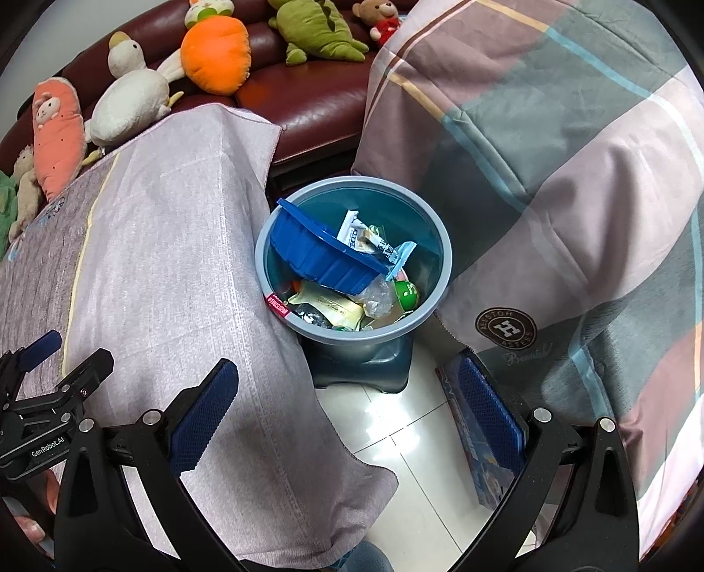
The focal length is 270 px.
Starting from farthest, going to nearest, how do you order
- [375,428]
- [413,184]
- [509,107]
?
[375,428], [413,184], [509,107]

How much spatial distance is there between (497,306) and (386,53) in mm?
395

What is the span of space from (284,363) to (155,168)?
0.362 meters

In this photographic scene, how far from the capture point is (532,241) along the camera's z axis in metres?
0.206

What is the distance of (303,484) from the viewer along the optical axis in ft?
0.522

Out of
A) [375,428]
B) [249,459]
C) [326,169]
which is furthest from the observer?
[326,169]

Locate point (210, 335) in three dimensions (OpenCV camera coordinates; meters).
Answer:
(-0.113, 0.043, 0.198)

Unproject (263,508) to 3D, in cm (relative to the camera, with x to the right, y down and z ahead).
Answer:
(-6.1, 16.3, 13.8)

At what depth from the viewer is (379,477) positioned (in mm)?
242

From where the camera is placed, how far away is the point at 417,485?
0.512 m

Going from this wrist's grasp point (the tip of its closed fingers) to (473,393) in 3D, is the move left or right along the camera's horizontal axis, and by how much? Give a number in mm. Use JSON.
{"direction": "right", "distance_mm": 47}

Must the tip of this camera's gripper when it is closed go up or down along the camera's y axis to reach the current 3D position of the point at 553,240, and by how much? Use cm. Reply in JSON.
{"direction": "up", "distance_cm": 7.4}

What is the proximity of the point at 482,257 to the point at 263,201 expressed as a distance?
333 mm

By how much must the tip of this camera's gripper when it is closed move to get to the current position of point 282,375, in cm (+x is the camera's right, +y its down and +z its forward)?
(-5.7, 4.1, 8.5)

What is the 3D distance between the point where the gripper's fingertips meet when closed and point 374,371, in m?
0.409

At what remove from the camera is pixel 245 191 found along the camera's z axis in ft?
1.106

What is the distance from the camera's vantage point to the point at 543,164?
0.182 meters

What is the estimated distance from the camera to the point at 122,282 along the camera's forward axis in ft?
0.737

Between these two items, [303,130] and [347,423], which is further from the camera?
[347,423]

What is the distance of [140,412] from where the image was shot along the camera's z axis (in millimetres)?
164

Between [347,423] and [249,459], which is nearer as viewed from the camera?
[249,459]

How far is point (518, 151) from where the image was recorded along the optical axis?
0.204 metres

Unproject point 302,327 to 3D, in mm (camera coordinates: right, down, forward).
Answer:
(-46, 43, 263)

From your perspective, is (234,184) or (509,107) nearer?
(509,107)

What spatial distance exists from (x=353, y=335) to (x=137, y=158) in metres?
0.493

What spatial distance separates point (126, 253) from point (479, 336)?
46.4 centimetres

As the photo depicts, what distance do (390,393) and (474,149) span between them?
560mm
